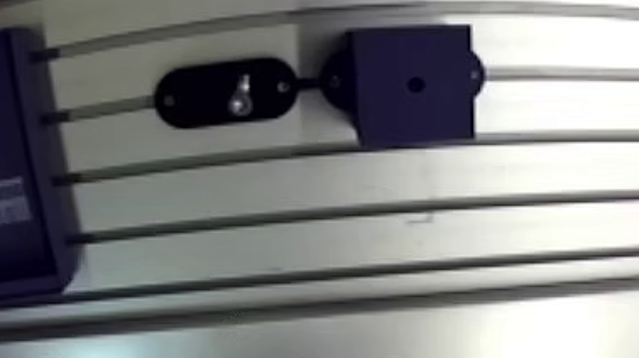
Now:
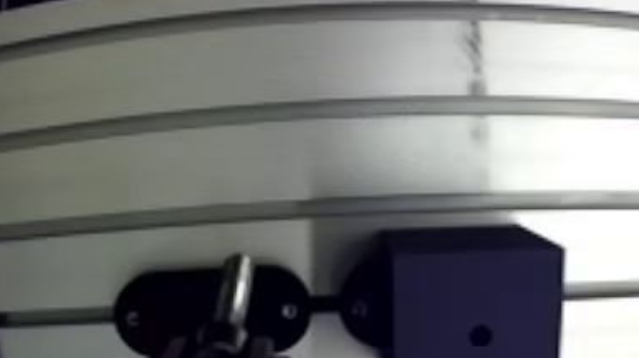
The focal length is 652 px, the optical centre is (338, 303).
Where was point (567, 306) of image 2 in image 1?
[487, 84]
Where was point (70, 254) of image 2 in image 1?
[120, 60]
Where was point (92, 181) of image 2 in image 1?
[137, 7]
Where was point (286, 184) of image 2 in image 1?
[279, 0]
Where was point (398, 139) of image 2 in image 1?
out of view
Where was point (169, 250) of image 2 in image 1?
[196, 51]
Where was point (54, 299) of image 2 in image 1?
[108, 95]
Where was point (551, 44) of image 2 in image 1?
out of view
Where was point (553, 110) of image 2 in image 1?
out of view
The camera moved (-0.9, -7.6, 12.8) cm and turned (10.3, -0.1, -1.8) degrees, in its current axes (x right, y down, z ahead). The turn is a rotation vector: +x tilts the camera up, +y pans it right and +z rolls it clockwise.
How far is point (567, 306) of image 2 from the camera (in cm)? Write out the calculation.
In image 1: (487, 84)
Lens distortion: too large to triangulate
Depth by eye ~ 34.1 cm
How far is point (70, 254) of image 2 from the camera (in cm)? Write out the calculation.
In image 1: (120, 60)
Lens distortion: too large to triangulate
Depth by eye ~ 33.0 cm
